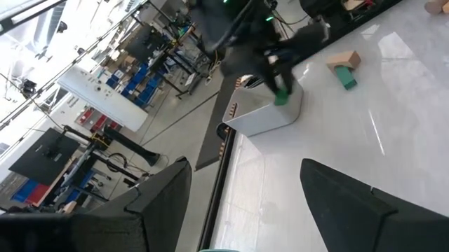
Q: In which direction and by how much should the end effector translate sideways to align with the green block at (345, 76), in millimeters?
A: right: 234
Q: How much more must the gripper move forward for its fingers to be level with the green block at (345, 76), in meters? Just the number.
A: 0.379
